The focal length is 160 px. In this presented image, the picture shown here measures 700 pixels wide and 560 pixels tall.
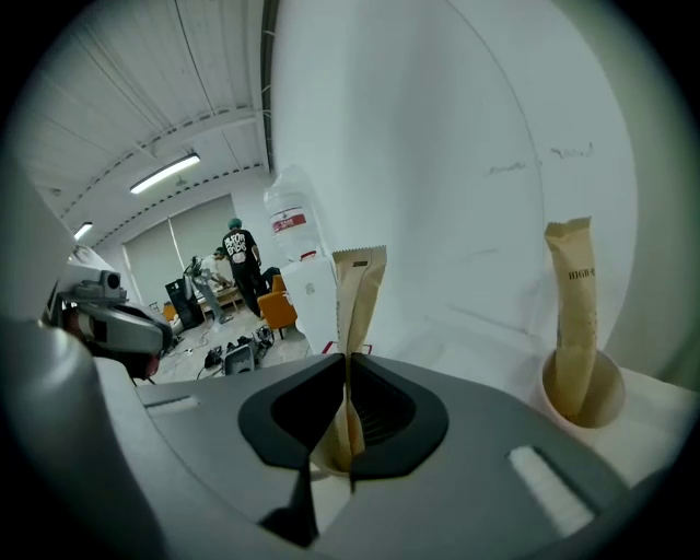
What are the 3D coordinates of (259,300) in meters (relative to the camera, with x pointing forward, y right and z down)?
(1.558, -0.928, 0.274)

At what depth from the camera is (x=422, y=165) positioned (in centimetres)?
21.5

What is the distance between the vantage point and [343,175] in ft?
1.494

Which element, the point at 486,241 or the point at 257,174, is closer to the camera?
the point at 486,241

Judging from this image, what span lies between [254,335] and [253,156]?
132.14 inches

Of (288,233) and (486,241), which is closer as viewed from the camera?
(486,241)

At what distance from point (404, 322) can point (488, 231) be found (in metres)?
0.316

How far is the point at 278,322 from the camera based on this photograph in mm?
1662

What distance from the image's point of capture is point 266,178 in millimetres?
3294

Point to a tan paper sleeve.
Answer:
(358, 294)

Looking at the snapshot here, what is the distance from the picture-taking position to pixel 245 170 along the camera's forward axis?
10.122ft

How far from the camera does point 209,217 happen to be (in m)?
3.099

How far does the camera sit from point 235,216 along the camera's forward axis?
3.287 meters

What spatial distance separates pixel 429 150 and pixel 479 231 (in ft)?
0.443

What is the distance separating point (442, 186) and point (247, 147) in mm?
3568

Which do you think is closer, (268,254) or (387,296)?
(387,296)

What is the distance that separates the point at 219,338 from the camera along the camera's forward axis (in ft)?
6.985

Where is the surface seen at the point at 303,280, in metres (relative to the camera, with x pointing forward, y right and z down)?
(0.901, -0.262, 0.039)
